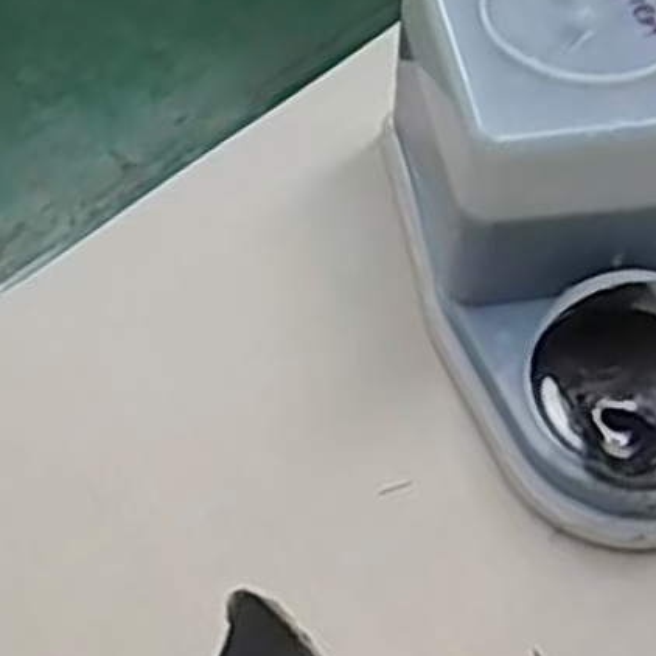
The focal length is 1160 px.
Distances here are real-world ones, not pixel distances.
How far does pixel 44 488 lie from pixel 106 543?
0.03 metres

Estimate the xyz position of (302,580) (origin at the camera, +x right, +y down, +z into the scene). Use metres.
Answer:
(-0.008, 0.078, 0.368)

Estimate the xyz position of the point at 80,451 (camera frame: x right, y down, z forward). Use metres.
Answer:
(-0.083, 0.042, 0.388)

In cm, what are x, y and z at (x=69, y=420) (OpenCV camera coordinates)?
(-8.8, 3.2, 39.3)

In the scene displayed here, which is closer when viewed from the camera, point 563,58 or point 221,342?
point 563,58

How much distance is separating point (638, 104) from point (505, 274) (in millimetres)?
69

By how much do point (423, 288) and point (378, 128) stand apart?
0.07 metres

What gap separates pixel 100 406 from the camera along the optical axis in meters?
0.40

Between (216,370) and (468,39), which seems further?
(216,370)

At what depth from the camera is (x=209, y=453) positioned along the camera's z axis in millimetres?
391

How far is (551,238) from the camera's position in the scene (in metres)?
0.37

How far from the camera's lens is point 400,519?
0.38 m

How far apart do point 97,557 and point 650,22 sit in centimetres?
24.3

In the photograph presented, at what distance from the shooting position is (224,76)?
0.52m

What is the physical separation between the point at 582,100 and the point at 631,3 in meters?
0.05

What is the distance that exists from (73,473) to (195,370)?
55 millimetres

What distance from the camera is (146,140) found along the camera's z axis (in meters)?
0.50

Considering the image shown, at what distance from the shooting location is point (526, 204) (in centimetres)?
35.7

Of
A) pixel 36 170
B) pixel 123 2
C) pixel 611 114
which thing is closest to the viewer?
pixel 611 114

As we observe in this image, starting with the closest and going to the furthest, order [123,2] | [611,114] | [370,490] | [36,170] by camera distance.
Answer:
[611,114]
[370,490]
[36,170]
[123,2]

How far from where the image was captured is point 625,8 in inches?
14.62

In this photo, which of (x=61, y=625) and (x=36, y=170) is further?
(x=36, y=170)

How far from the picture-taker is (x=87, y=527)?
1.231 ft
